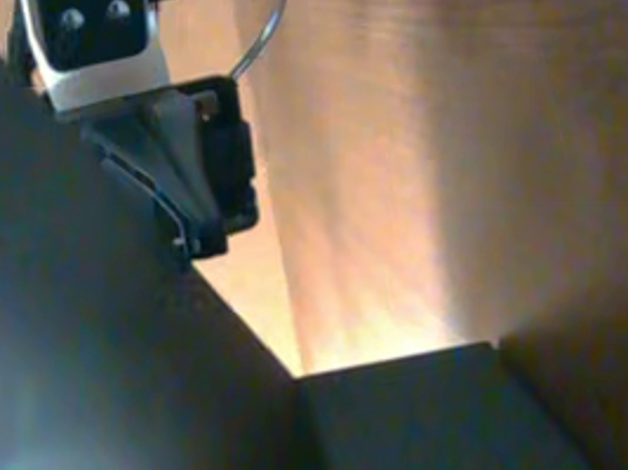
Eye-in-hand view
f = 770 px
Prompt: Is pixel <539, 45> further away from the camera than pixel <147, 43>? (yes/no)
Response: no

Prompt: Could you estimate how far pixel <351, 10> is from the camera in inches? Round it.
Response: 17

Prompt: distance from pixel <509, 104> to pixel <351, 10> in inches? Round it.
Response: 8

Prompt: Where along the depth axis is pixel <255, 76>, counting from the camera in inches? Round it.
Response: 36

Prompt: how far is it pixel <255, 76> to pixel <539, 45>
I need it in inches. Round it.
Response: 27

Prompt: the camera and pixel <457, 71> less than 28 inches apart? (yes/no)
Response: yes

